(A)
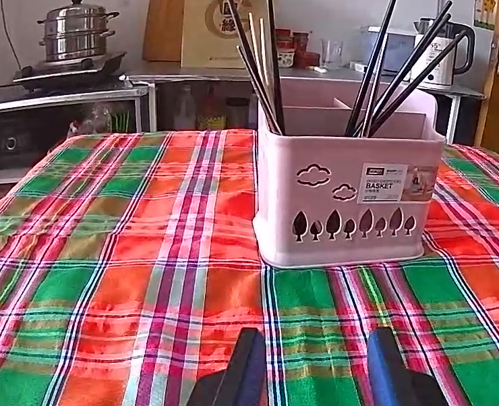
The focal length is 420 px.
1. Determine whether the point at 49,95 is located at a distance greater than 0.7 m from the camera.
Yes
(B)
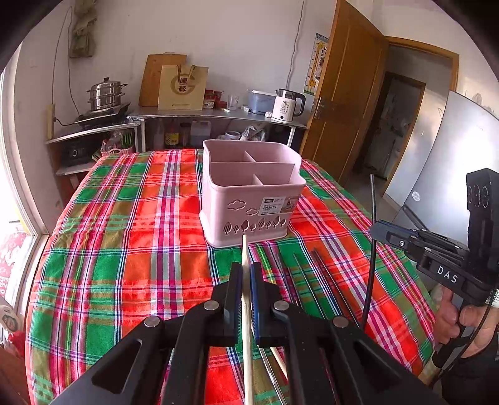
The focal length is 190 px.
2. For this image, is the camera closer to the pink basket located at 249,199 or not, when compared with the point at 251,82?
Yes
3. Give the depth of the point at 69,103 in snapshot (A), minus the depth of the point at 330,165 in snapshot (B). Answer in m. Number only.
-0.33
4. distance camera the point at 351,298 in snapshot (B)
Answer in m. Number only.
0.26
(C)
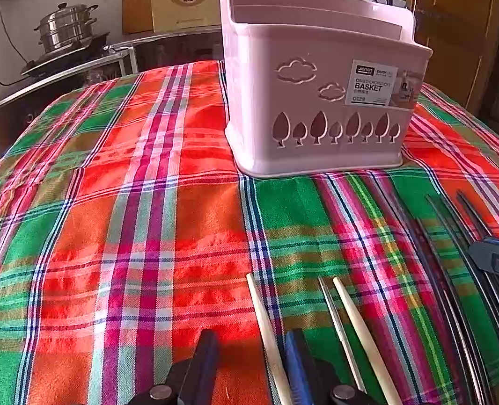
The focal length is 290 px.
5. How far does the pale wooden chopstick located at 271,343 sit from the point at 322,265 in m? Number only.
0.05
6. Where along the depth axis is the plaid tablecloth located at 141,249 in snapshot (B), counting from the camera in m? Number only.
0.25
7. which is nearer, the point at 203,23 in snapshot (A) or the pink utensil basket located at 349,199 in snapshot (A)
pink utensil basket located at 349,199 in snapshot (A)
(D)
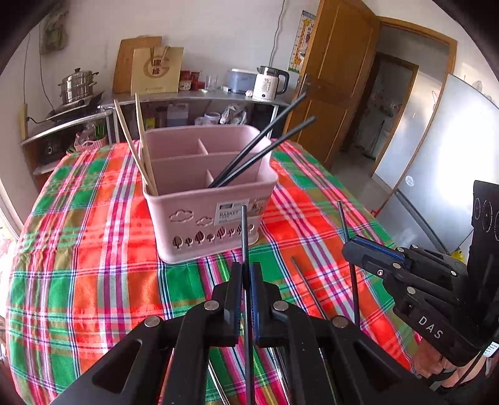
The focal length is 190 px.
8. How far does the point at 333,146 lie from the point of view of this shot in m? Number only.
1.66
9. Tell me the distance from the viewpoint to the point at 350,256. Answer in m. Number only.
0.14
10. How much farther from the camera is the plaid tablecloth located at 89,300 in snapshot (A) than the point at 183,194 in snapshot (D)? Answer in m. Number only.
0.12
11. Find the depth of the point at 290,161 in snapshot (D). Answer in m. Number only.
0.49
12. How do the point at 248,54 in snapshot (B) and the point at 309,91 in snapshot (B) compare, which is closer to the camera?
point at 248,54 in snapshot (B)
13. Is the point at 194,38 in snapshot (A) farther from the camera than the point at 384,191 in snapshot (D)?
No
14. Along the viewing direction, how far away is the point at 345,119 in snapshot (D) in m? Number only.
1.44
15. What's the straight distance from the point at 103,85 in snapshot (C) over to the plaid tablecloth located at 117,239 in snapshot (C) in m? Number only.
0.42
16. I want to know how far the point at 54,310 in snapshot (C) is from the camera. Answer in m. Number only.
0.12
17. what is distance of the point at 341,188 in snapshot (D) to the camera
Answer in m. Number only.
0.45
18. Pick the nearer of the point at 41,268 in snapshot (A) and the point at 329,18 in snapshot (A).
point at 41,268 in snapshot (A)
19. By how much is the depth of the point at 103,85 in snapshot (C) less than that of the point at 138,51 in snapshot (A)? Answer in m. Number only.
1.12
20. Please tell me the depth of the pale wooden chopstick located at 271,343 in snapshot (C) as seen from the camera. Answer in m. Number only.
0.12
